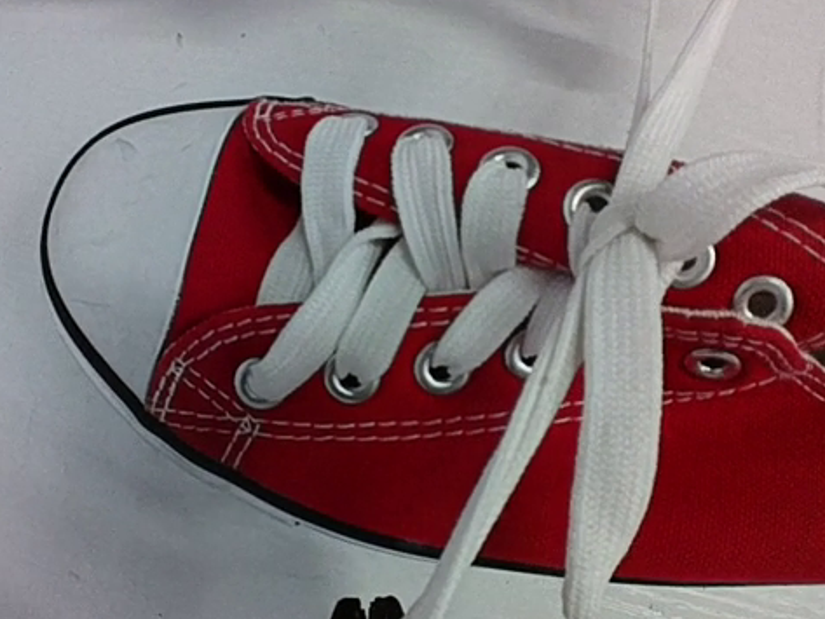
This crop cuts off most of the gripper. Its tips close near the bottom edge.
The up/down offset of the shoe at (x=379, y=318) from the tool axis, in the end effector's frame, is 4.4 cm up.
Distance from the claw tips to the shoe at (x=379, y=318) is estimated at 5.1 cm.
